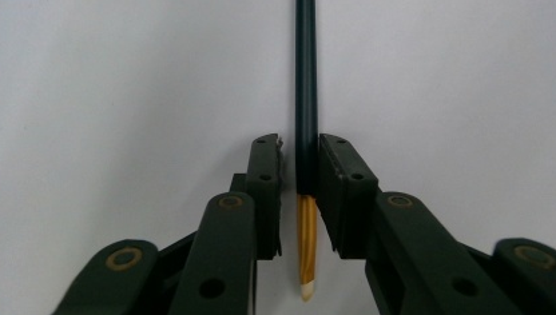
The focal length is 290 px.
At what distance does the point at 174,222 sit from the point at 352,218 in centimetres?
6.8

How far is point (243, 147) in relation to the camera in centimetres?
10.7

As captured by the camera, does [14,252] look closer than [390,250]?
No

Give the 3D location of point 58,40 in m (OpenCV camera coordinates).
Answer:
(-0.076, -0.041, 0.100)

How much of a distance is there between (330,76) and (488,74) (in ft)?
0.20

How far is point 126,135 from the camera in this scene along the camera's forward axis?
0.343ft

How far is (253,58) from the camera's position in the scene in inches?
4.06

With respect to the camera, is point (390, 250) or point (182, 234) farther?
point (182, 234)

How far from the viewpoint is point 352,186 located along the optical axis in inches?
2.86

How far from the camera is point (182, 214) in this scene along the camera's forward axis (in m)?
0.11

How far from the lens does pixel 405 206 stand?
0.07 metres

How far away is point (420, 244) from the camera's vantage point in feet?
0.19

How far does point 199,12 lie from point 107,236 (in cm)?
8.9

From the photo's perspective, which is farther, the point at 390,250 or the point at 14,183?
the point at 14,183

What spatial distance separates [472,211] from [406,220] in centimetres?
6.9

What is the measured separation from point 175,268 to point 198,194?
45mm

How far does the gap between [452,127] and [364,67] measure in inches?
1.61

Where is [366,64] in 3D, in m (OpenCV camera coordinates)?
(0.032, -0.034, 0.105)

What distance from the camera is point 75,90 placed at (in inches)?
4.01

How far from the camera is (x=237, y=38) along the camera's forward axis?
0.335 feet

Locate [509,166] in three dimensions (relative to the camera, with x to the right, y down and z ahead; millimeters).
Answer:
(90, 3, 112)
